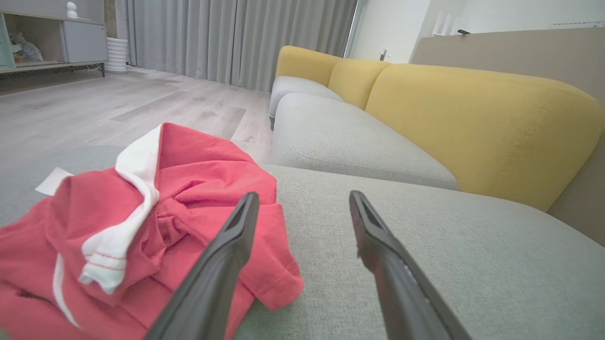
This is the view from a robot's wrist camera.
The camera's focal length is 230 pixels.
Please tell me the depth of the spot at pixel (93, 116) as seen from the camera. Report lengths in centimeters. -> Close to 133.5 cm.
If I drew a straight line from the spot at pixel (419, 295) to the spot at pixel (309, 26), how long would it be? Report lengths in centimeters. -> Best guess: 374.1 cm.
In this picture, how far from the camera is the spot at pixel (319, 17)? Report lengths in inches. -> 121.6 in.
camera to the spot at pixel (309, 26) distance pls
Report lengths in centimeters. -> 312.3 cm from the camera.
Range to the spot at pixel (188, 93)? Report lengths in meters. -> I'd estimate 2.329 m.
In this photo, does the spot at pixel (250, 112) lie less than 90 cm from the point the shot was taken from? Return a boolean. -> False
